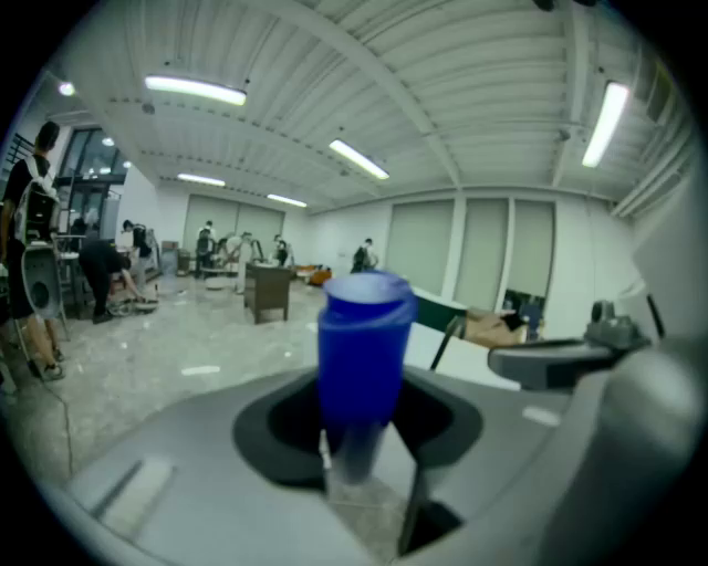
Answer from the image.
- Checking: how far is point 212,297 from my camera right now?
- 2.45 m
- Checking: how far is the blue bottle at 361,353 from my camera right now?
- 0.06 m
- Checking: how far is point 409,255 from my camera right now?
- 3.56 m
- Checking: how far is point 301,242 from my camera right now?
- 5.79 m
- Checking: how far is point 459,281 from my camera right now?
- 2.86 m
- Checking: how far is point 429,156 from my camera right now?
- 2.19 m
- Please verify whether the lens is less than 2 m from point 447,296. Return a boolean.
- False
